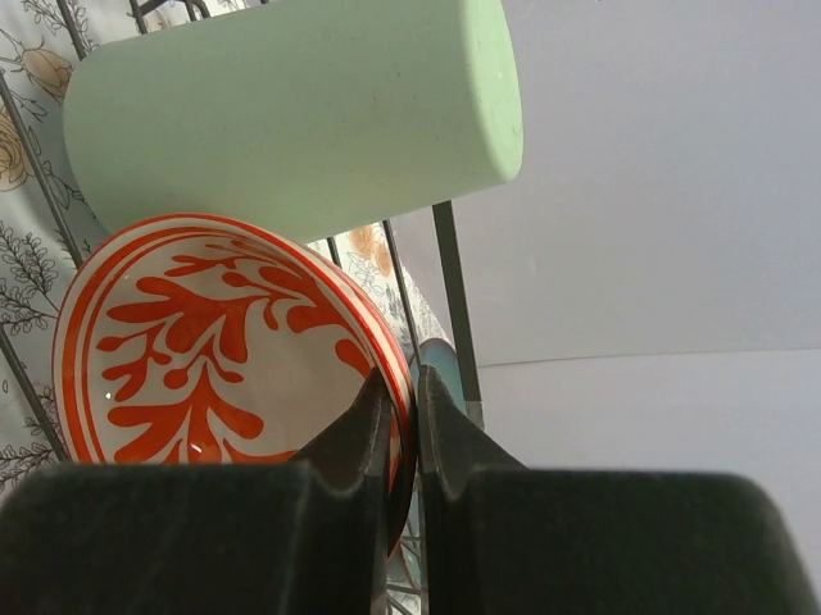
the pale green cup along-axis distance ahead of gripper: 4 centimetres
the pale green cup side relative to gripper (left/right): left
sideways move to the bowl at (212, 342): 7 centimetres to the left
